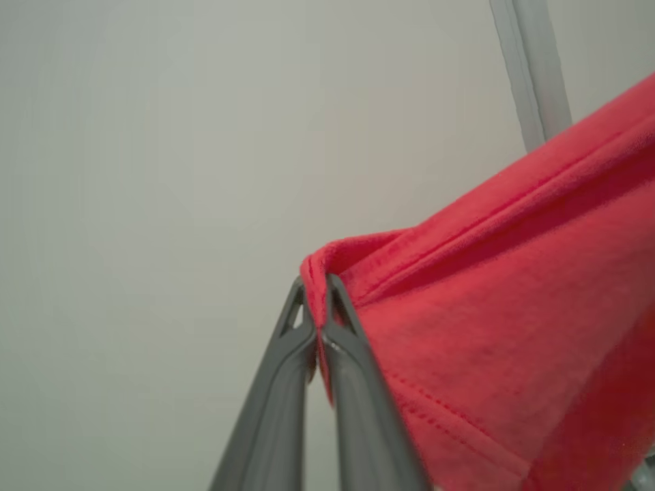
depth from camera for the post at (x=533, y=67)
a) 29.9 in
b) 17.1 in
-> b)
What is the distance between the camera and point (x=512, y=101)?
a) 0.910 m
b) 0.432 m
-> b)
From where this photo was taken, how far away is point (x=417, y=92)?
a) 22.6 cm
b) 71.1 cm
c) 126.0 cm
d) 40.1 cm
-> d)
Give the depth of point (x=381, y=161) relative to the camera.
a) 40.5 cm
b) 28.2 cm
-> a)
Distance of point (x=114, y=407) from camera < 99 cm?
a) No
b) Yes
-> b)
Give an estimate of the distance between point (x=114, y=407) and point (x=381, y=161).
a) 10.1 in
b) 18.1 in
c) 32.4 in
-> b)
